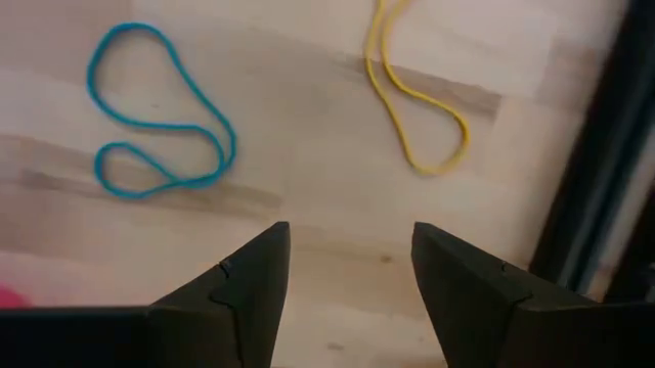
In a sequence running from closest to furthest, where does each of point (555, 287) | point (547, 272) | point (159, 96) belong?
point (555, 287), point (159, 96), point (547, 272)

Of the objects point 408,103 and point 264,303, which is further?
point 408,103

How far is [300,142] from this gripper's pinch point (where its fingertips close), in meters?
0.072

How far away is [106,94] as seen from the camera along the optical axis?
154mm

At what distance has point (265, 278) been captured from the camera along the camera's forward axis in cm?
7.5

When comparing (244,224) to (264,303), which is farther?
(244,224)

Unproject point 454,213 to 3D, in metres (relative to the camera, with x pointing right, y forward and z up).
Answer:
(0.070, 0.181, -0.016)

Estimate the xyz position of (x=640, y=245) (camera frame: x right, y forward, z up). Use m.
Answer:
(0.180, 0.188, -0.036)

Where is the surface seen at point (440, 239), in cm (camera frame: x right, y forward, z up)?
(3.1, 9.1, -1.6)

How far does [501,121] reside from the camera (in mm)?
172

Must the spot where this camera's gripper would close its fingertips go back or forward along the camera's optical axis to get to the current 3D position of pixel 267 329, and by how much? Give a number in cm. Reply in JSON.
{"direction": "back", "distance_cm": 3.1}

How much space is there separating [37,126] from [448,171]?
0.202 metres

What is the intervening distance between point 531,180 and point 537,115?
3.5 cm

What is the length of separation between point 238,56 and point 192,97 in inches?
1.15

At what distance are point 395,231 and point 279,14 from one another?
122 millimetres

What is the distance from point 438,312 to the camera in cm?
8.9

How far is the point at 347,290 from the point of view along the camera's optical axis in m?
0.185

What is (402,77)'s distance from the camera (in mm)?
163

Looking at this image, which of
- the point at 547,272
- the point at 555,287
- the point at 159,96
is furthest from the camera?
the point at 547,272

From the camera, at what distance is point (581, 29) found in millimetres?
165

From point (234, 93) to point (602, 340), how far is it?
154 millimetres

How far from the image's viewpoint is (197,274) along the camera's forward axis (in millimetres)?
176

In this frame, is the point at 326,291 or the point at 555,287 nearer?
the point at 555,287

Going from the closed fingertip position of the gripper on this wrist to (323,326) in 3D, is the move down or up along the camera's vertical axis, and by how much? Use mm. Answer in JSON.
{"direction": "down", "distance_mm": 63}

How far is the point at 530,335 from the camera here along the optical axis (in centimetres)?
5.6

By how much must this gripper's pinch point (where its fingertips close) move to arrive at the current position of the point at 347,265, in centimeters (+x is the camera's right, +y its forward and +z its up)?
(0.1, 7.3, -2.6)

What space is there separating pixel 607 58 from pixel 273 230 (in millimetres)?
192
